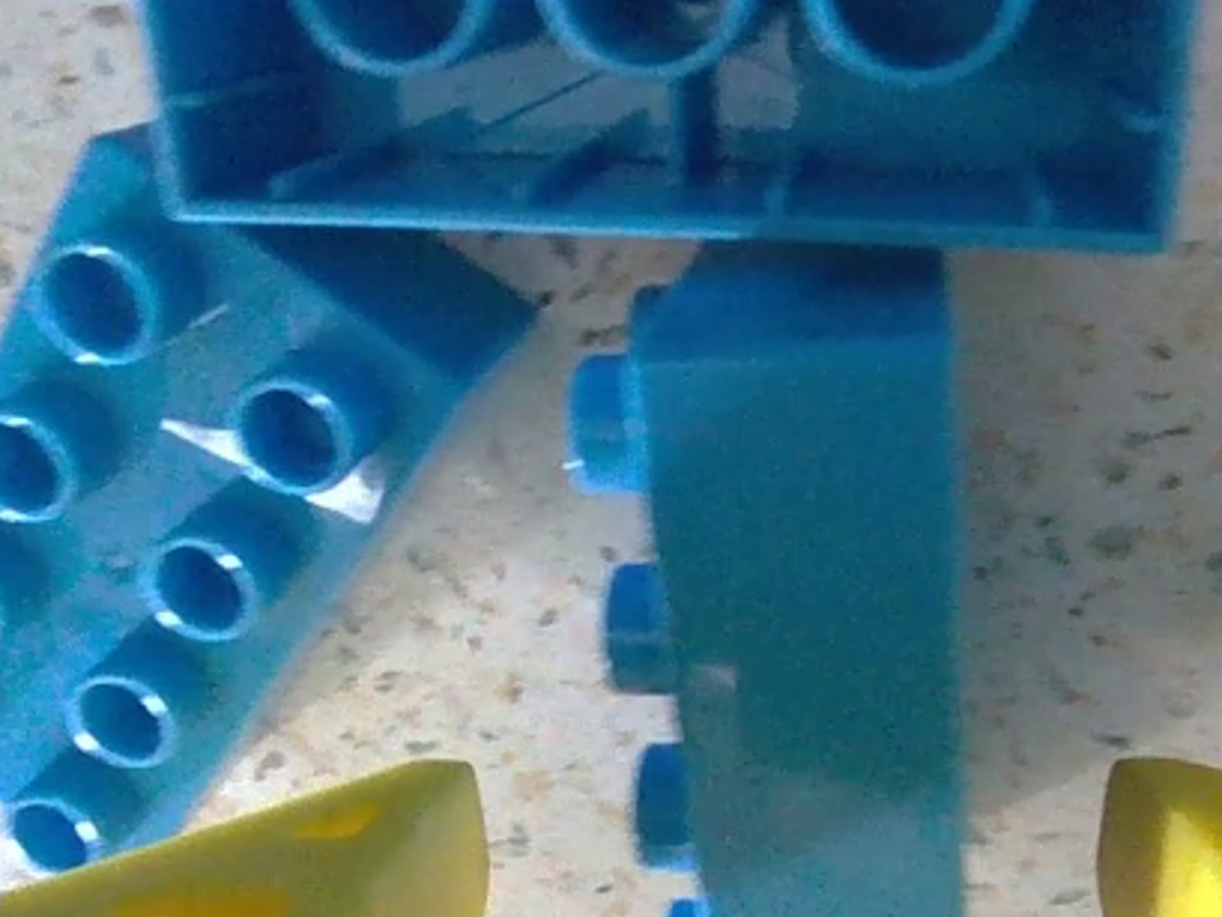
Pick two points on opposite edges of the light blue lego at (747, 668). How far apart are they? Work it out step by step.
Physical size ≈ 2.3 cm
Edge pixels: (611, 672), (957, 663)
Apparent size = √((957 - 611)² + (672 - 663)²) = 346 px
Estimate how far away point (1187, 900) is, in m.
0.075
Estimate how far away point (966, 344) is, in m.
0.098
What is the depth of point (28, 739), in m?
0.102
